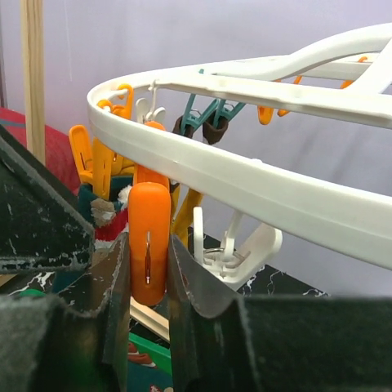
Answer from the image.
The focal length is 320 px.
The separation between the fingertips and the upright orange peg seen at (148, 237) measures 3 centimeters.
